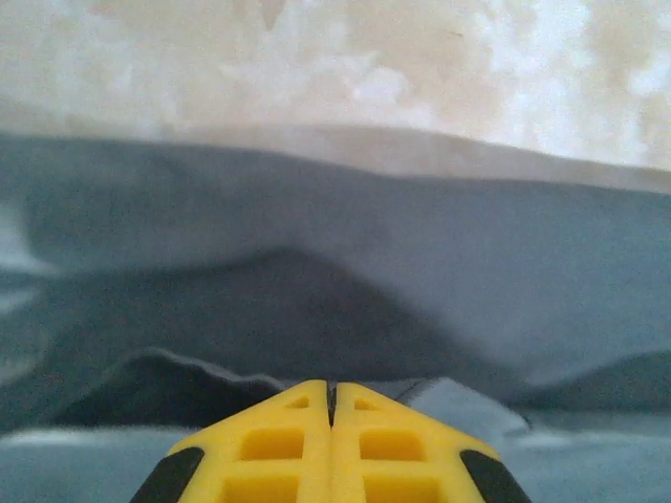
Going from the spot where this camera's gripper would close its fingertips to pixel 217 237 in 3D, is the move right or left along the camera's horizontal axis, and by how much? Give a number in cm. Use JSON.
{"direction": "left", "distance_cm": 4.1}

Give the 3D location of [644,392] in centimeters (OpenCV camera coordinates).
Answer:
(15.6, 6.8, 20.1)

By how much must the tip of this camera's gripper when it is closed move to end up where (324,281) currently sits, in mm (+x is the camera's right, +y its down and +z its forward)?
(-2, -24, 66)

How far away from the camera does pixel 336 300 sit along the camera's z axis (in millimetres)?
162

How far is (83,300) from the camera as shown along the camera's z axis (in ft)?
0.475

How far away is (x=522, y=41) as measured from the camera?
17.3cm

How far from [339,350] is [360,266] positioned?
0.035 meters

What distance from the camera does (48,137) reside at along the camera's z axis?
5.52 inches

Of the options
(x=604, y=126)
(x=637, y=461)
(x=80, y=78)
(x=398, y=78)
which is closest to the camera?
(x=80, y=78)

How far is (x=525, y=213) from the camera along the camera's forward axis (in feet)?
0.555

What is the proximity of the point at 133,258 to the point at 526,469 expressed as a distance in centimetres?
19.8

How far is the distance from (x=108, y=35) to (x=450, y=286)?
0.156 metres

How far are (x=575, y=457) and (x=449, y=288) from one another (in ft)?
0.375

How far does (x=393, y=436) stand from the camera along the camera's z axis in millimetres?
72

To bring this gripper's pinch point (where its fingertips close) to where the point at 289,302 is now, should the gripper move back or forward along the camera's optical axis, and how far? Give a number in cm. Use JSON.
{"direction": "forward", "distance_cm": 6.5}

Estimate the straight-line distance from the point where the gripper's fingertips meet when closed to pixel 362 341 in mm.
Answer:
74

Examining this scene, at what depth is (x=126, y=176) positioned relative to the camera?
14.2cm

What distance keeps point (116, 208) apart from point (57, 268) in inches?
1.15

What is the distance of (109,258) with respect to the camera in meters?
0.141

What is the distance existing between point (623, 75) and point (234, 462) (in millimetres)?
224

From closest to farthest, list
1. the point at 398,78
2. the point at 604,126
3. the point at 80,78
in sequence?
the point at 80,78, the point at 398,78, the point at 604,126

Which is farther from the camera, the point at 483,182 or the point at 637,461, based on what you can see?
the point at 637,461

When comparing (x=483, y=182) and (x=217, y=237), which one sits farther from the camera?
(x=483, y=182)

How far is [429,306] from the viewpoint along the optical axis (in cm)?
16.8

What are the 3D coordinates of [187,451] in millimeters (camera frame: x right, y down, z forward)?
(-22, 30, 63)

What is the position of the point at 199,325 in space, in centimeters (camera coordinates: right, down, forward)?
(-4.8, 2.6, 15.4)
